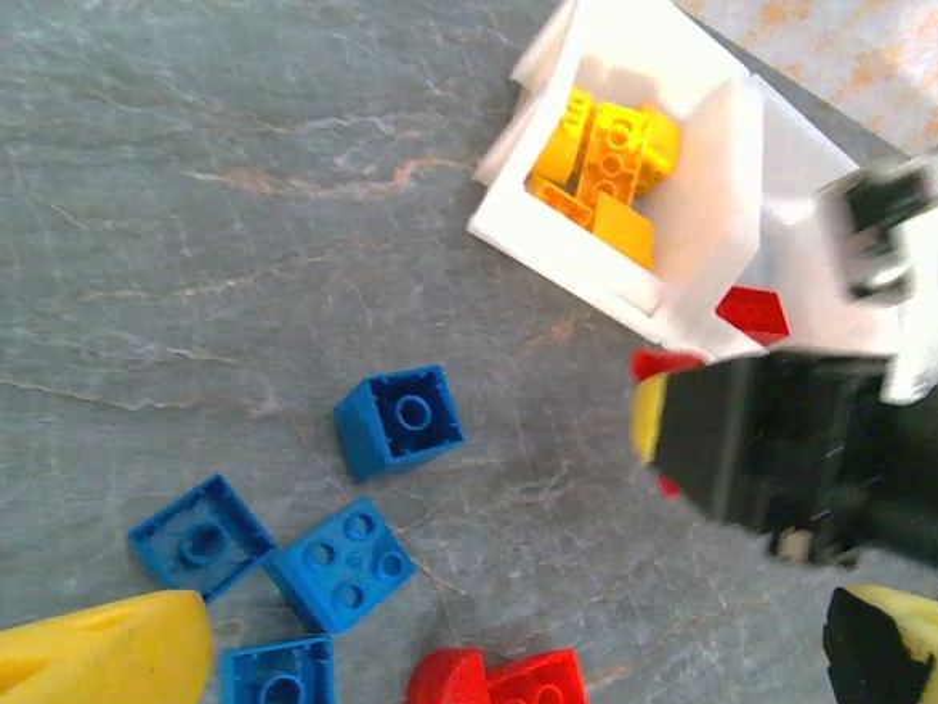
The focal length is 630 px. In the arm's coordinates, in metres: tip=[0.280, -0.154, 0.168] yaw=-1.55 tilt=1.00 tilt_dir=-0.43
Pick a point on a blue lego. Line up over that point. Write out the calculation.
Blue lego: at (204, 541)
Spot straight below the gripper: (277, 640)
Error right in the picture ≈ -0.026 m
Error up in the picture ≈ 0.030 m
Picture right, in the arm's axes = (cos(yaw), sin(yaw)) = (cos(-1.55), sin(-1.55)) = (0.021, -1.000)
Picture up, in the arm's axes = (-sin(yaw), cos(yaw)) = (1.000, 0.021)
Move = error right * picture right + error up * picture up = -0.026 * (0.021, -1.000) + 0.030 * (1.000, 0.021) = (0.029, 0.027) m
Target = tip + move = (0.280, -0.154) + (0.029, 0.027) = (0.309, -0.127) m
Distance to move = sqrt(0.029^2 + 0.027^2) = 0.040 m
Lined up already (within 0.02 m)? 0.040 >= 0.02, so no
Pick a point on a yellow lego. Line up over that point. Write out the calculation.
Yellow lego: at (618, 225)
Spot straight below the gripper: (277, 640)
Error right in the picture ≈ 0.144 m
Error up in the picture ≈ 0.206 m
Picture right, in the arm's axes = (cos(yaw), sin(yaw)) = (cos(-1.55), sin(-1.55)) = (0.021, -1.000)
Picture up, in the arm's axes = (-sin(yaw), cos(yaw)) = (1.000, 0.021)
Move = error right * picture right + error up * picture up = 0.144 * (0.021, -1.000) + 0.206 * (1.000, 0.021) = (0.209, -0.140) m
Target = tip + move = (0.280, -0.154) + (0.209, -0.140) = (0.489, -0.294) m
Distance to move = sqrt(0.209^2 + (-0.140)^2) = 0.252 m
Lined up already (within 0.02 m)? 0.252 >= 0.02, so no
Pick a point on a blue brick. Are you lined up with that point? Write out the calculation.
Blue brick: at (347, 565)
Spot straight below the gripper: (277, 640)
Error right in the picture ≈ 0.014 m
Error up in the picture ≈ 0.023 m
Picture right, in the arm's axes = (cos(yaw), sin(yaw)) = (cos(-1.55), sin(-1.55)) = (0.021, -1.000)
Picture up, in the arm's axes = (-sin(yaw), cos(yaw)) = (1.000, 0.021)
Move = error right * picture right + error up * picture up = 0.014 * (0.021, -1.000) + 0.023 * (1.000, 0.021) = (0.023, -0.014) m
Target = tip + move = (0.280, -0.154) + (0.023, -0.014) = (0.303, -0.168) m
Distance to move = sqrt(0.023^2 + (-0.014)^2) = 0.027 m
Lined up (within 0.02 m)? 0.027 >= 0.02, so no
